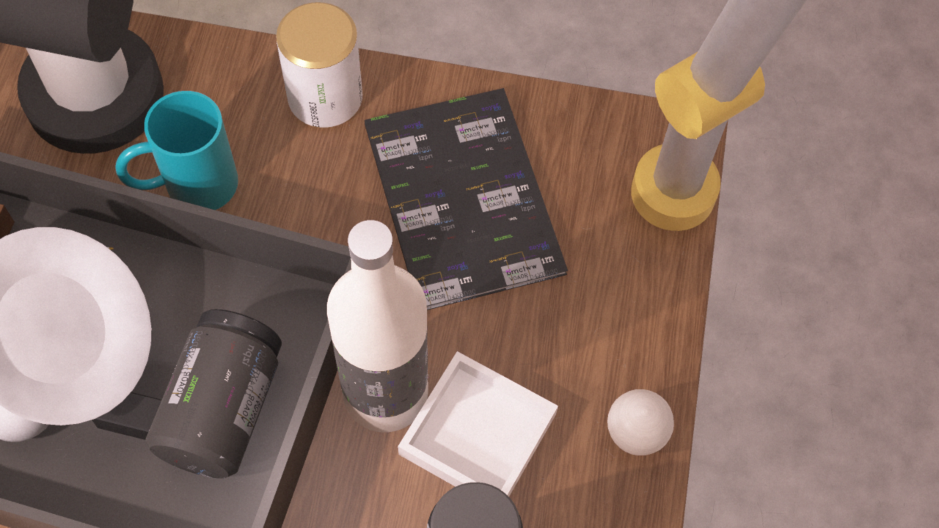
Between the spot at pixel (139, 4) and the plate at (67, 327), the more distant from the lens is the spot at pixel (139, 4).
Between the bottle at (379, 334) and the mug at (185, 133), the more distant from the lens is the mug.
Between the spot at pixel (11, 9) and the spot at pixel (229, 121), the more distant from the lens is the spot at pixel (229, 121).
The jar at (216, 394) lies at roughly 1059 mm from the camera.
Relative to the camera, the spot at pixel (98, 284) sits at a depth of 1105 mm.
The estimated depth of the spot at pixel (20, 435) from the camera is 1083 mm.
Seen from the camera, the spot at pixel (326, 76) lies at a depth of 1186 mm.
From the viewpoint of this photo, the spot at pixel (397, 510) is 1104 mm away.
